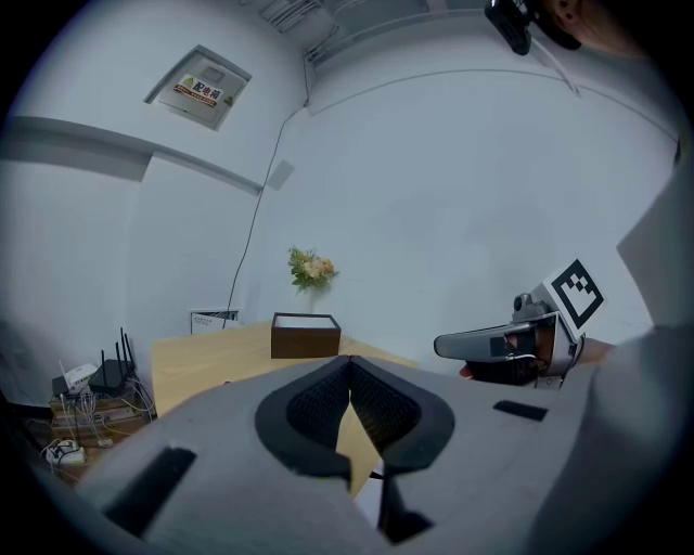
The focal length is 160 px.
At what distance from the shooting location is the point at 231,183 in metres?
0.755

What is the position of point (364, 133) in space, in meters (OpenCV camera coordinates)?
(0.088, -0.712, 0.657)

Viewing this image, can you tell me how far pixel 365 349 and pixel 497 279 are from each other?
0.478m

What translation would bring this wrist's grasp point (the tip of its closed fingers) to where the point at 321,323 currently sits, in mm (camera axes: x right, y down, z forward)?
(-98, 110, 449)

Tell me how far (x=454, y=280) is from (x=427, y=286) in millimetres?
86

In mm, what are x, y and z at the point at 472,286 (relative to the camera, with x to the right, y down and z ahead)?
(373, 28, 419)

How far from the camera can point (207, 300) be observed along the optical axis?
761 mm

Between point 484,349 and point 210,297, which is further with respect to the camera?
point 210,297

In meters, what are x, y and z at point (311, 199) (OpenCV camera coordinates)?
(-0.183, -0.403, 0.796)

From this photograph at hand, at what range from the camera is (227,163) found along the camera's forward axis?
0.665 meters

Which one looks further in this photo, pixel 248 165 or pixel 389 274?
pixel 248 165

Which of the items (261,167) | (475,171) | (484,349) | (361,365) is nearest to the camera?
(361,365)

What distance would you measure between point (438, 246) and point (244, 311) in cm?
109.7

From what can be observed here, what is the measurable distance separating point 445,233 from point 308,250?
549mm

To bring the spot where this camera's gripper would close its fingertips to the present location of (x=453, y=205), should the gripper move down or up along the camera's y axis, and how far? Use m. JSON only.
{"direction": "up", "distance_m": 0.289}

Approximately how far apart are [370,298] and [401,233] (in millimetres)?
260

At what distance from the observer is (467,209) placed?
0.432 m

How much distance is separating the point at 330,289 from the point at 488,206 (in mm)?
655

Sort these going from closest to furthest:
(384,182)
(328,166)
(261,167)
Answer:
(384,182)
(328,166)
(261,167)

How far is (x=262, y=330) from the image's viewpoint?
1.880ft

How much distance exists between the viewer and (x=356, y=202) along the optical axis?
65.4 centimetres

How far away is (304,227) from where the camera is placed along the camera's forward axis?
31.70 inches

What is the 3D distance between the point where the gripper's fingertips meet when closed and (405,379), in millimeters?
44

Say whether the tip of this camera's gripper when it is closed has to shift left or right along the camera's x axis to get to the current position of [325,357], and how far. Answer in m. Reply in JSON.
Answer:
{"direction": "left", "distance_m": 0.072}

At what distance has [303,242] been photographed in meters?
0.799

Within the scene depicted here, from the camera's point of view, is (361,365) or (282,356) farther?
(282,356)

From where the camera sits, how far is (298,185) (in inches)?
34.10
